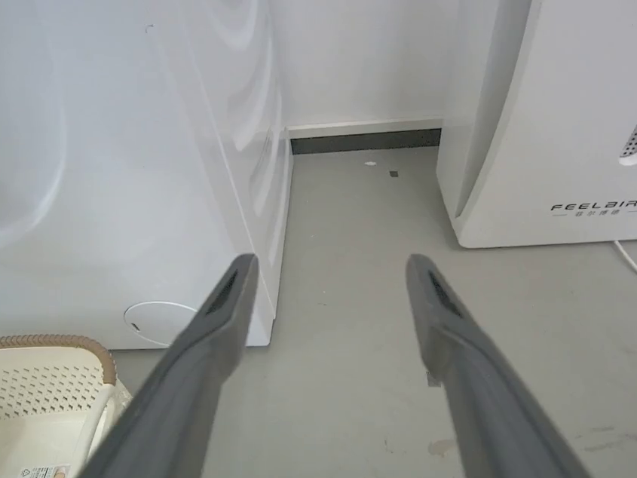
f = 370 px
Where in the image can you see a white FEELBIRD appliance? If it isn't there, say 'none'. (x=597, y=111)
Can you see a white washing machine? yep
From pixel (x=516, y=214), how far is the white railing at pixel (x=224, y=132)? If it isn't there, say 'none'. none
